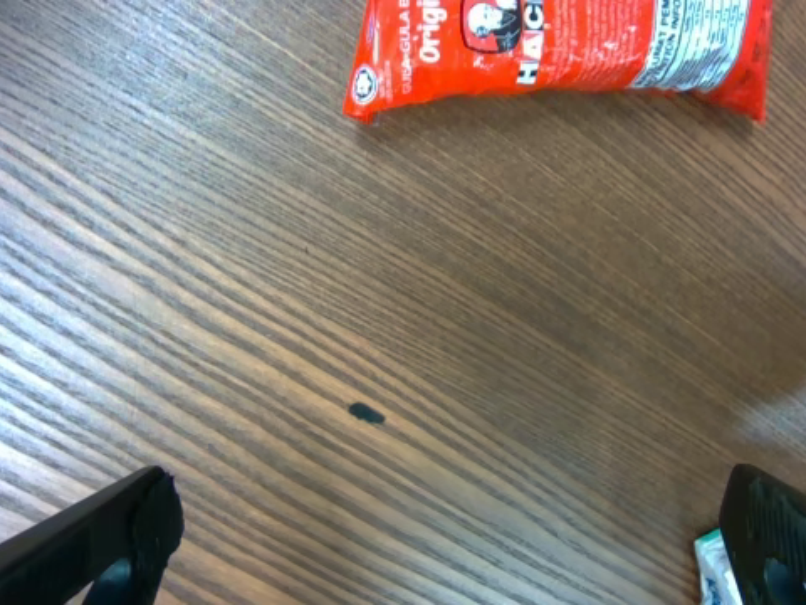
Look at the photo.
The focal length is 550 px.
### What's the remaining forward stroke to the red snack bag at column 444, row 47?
Projected onto the approach axis, the distance from the fingertips to the red snack bag at column 444, row 47 comes to 8.7 cm.

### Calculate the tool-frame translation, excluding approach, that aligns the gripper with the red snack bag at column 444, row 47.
To center the red snack bag at column 444, row 47 on the tool axis, the gripper moves 0.1 cm to the left and 7.0 cm up.

